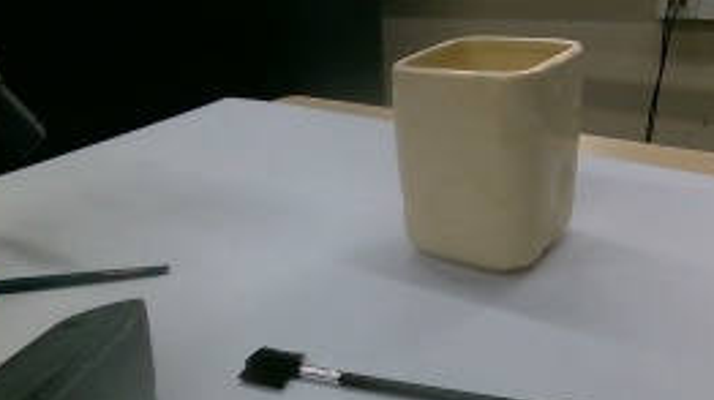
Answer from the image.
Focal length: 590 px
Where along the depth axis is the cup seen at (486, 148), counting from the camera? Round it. Approximately 29 cm.
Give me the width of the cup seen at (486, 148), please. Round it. My estimate is 10 cm.
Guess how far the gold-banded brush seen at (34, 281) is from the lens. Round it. Around 36 cm.
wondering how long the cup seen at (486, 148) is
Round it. It measures roughly 14 cm.
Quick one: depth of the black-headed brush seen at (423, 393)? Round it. Looks like 25 cm.
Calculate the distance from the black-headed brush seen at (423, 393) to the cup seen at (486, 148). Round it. 12 cm
